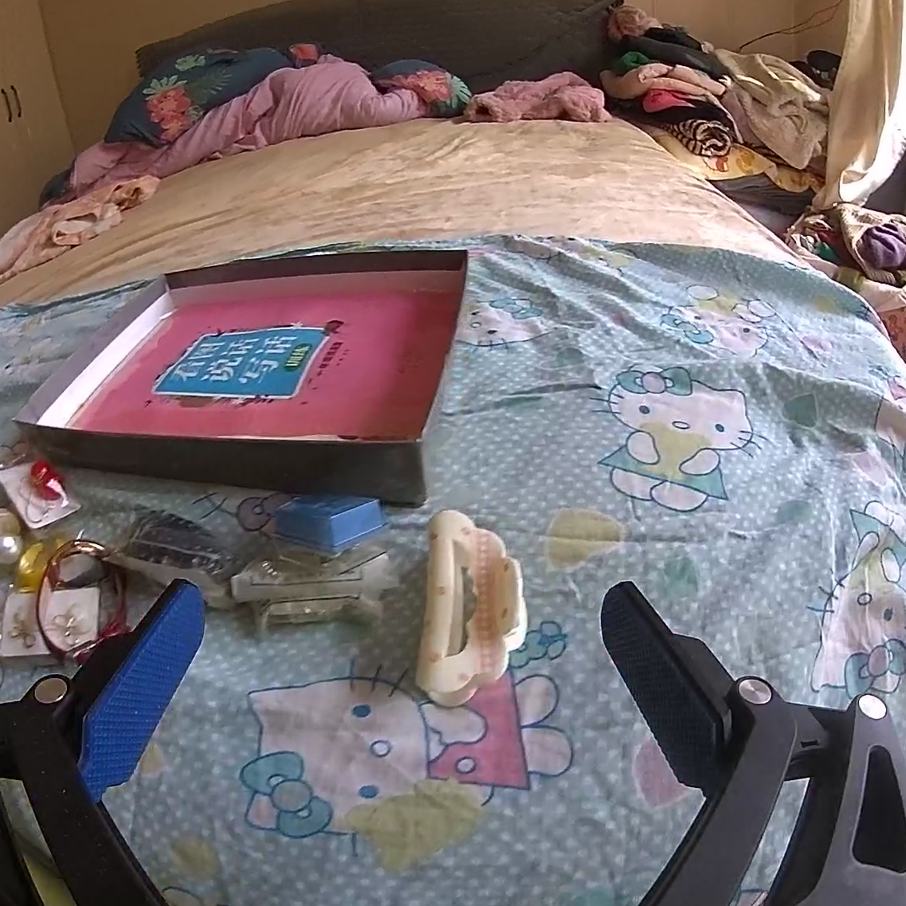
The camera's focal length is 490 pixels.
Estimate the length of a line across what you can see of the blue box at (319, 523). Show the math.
Actual size ≈ 5.0 cm
Edges: (271, 523), (383, 525)
Apparent size = √((383 - 271)² + (525 - 523)²) = 112 px
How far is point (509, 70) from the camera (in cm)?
144.4
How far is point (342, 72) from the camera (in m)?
1.185
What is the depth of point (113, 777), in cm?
6.0
